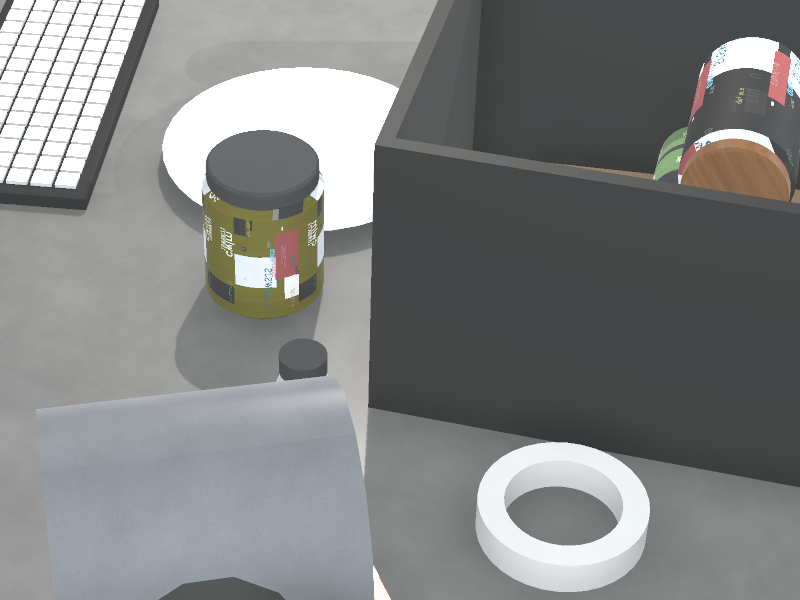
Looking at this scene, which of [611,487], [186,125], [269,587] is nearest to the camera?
[269,587]

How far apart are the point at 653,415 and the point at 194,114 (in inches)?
19.66

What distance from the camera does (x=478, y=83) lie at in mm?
1531

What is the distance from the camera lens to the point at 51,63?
165.9 centimetres

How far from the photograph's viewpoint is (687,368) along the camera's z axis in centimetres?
128.0

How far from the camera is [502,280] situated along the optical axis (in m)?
1.27

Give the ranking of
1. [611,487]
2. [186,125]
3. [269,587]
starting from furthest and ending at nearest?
[186,125] → [611,487] → [269,587]

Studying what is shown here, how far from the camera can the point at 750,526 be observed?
1.29 m

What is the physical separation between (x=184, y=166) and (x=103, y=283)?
13.8 centimetres

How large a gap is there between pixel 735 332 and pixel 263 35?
63.3 centimetres

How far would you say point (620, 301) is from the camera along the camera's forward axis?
125.9 cm

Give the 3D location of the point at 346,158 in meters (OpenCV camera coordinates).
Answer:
(-0.043, -0.113, 1.587)

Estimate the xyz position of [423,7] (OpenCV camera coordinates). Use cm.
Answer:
(2.1, -26.0, 177.4)

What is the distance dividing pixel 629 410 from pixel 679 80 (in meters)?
0.30

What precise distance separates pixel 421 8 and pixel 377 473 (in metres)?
0.59

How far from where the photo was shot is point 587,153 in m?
1.55

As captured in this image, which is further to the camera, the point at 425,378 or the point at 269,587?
the point at 425,378

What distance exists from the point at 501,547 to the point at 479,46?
17.21 inches

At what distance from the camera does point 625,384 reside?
4.268 feet

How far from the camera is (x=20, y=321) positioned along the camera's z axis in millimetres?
1428

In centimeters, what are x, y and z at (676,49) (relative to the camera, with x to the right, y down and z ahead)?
(20.4, -18.5, 147.1)

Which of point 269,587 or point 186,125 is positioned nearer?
point 269,587

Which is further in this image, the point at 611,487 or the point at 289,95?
the point at 289,95
